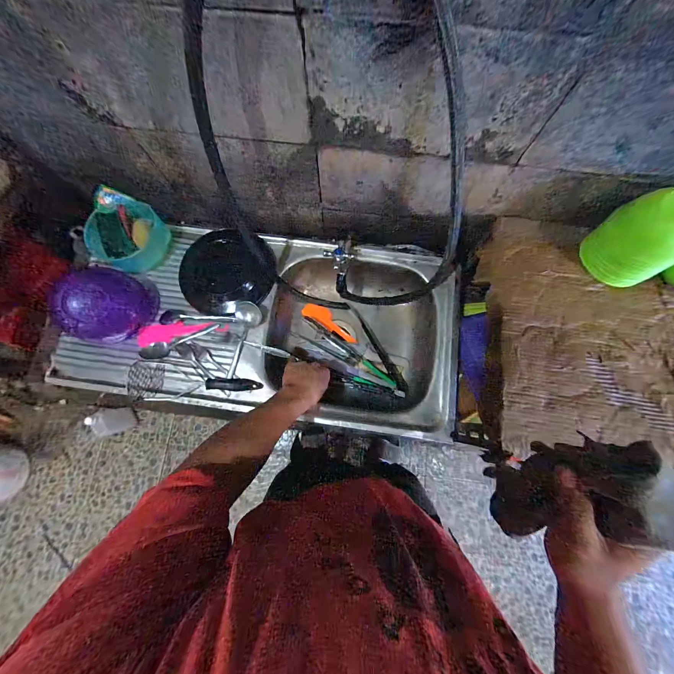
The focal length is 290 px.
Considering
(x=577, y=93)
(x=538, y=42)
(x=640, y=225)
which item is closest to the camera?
(x=538, y=42)

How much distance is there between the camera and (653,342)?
1.485 feet

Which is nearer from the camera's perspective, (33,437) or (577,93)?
(577,93)

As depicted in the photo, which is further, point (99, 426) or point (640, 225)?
point (99, 426)

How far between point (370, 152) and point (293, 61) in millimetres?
151

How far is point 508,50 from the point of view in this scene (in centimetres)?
29.8

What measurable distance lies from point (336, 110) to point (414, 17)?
0.409ft

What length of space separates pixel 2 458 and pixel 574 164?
196.3 centimetres

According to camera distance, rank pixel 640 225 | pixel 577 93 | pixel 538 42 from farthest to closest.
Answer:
pixel 640 225
pixel 577 93
pixel 538 42

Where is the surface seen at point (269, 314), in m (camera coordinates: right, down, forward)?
(-0.151, -0.050, 0.645)

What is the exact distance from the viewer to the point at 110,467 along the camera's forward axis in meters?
1.267

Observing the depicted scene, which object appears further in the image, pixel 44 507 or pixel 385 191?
pixel 44 507

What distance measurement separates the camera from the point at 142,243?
65.9 cm

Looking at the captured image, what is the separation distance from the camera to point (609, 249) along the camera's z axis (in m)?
0.466

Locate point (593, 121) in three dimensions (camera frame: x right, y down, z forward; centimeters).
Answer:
(31.5, -26.5, 35.3)

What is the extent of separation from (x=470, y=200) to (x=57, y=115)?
0.736 metres

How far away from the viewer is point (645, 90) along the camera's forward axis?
0.316 m

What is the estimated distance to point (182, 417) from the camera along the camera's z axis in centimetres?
129.4

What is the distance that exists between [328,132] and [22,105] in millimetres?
542

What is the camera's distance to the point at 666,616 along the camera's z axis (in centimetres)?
113.4

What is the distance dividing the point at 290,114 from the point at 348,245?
0.284 metres

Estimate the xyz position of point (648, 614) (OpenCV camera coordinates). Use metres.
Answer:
(1.236, 1.101, 1.139)

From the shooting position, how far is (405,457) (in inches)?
51.10
